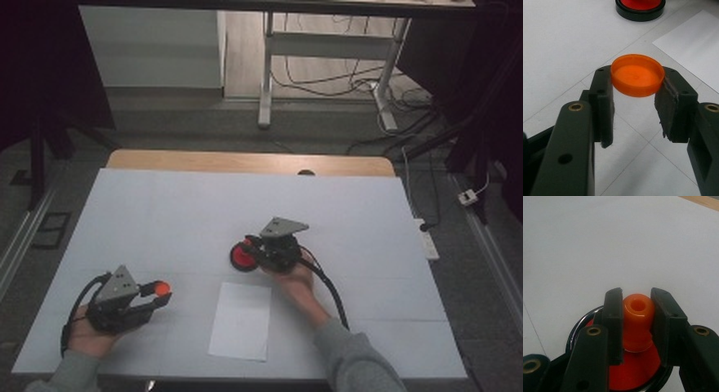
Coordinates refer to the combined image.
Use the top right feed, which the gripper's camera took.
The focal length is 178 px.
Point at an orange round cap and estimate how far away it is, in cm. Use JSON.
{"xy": [637, 74], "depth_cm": 10.5}
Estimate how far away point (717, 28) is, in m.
0.23
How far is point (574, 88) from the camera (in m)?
0.18
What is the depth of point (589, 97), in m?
0.08
